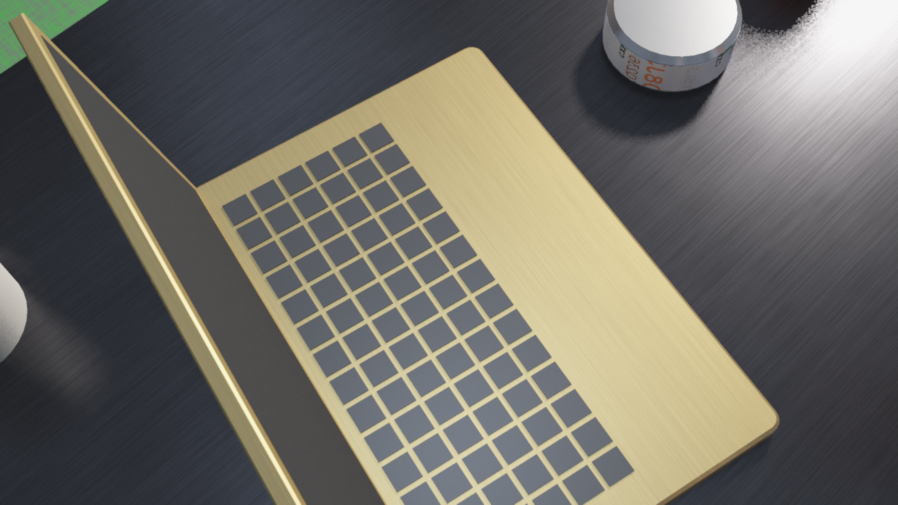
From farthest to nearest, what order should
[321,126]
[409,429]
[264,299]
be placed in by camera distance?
[321,126]
[264,299]
[409,429]

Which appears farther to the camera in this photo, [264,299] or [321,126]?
[321,126]

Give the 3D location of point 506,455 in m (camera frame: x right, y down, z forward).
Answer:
(0.030, 0.107, 0.563)

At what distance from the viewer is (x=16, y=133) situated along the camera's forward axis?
68.5 cm

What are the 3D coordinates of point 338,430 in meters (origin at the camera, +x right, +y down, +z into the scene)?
(-0.058, 0.093, 0.558)

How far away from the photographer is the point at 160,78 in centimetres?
70.3

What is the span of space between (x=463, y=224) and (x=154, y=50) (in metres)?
0.251

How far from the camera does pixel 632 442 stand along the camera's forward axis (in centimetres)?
56.6

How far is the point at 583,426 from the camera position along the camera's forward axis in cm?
57.0

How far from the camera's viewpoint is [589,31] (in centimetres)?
71.0

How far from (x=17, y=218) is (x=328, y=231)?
196 mm

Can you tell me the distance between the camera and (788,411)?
58.4cm

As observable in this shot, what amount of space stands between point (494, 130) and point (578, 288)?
119 mm

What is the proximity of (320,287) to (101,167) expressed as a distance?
19.5 centimetres

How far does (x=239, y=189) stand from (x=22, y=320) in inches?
5.75

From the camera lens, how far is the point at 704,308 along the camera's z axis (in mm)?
614

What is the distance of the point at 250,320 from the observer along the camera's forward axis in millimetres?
517

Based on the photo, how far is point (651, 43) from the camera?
660 millimetres

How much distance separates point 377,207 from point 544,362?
0.138 metres

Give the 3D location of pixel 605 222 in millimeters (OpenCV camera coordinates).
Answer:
(92, -18, 629)

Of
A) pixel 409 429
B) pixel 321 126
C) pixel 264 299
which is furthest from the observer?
pixel 321 126

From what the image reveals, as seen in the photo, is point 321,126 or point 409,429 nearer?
point 409,429
